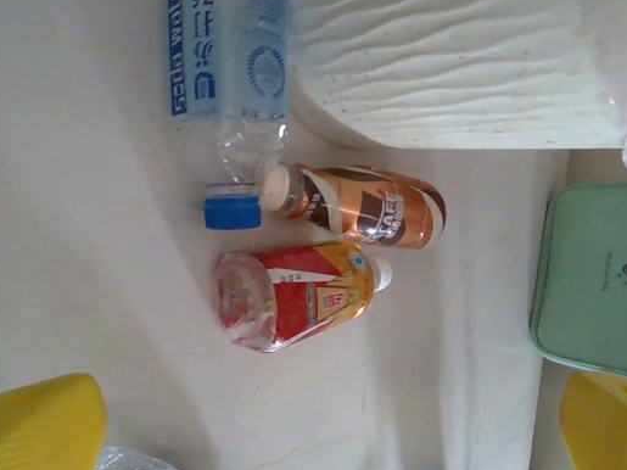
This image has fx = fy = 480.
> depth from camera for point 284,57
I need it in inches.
It's roughly 10.5 inches from the lens.
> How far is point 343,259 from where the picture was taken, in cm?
I'd say 31.6 centimeters.
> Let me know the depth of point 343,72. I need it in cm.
I'd estimate 28.0 centimeters.
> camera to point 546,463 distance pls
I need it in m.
Roughly 0.743 meters.
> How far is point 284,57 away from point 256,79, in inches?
Looks like 1.1 inches.
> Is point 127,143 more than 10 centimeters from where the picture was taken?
Yes.
